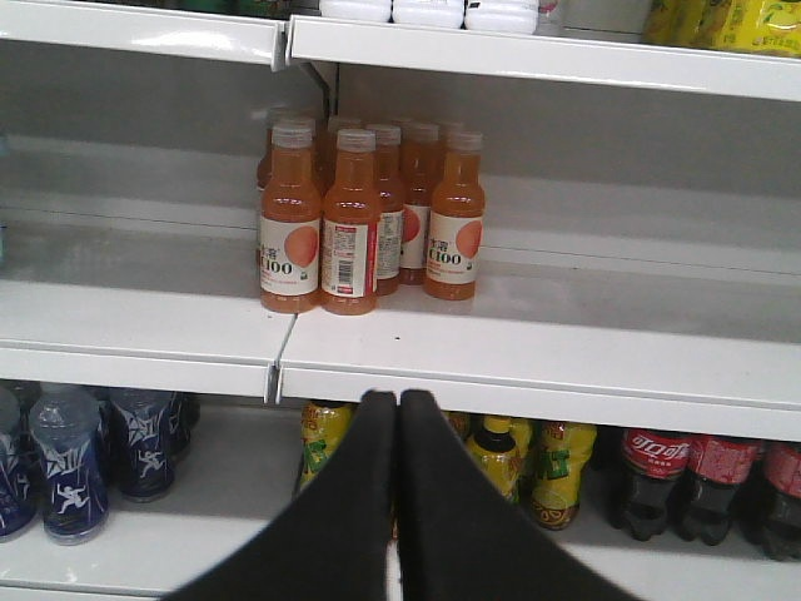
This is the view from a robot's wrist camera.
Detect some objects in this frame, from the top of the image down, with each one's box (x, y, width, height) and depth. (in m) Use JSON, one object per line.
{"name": "yellow snack bag", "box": [713, 0, 88, 58], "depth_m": 0.544}
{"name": "orange juice bottle", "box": [255, 106, 43, 161], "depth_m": 0.810}
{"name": "orange juice bottle", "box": [320, 115, 42, 74], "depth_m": 0.689}
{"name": "orange juice bottle", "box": [260, 121, 62, 192], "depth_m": 0.637}
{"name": "orange juice bottle", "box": [400, 121, 39, 164], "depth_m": 0.738}
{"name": "orange juice bottle", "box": [367, 124, 39, 171], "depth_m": 0.694}
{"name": "orange juice bottle", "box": [320, 129, 62, 187], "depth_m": 0.645}
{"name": "orange juice bottle", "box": [424, 131, 60, 169], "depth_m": 0.714}
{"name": "yellow bottle", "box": [299, 399, 54, 89], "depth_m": 0.743}
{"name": "yellow bottle", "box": [467, 416, 54, 85], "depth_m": 0.694}
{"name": "yellow snack bag", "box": [532, 422, 64, 108], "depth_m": 0.770}
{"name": "dark cola bottle", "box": [611, 428, 79, 113], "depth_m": 0.767}
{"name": "dark cola bottle", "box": [676, 434, 84, 112], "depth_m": 0.770}
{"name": "dark cola bottle", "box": [761, 442, 40, 119], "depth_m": 0.780}

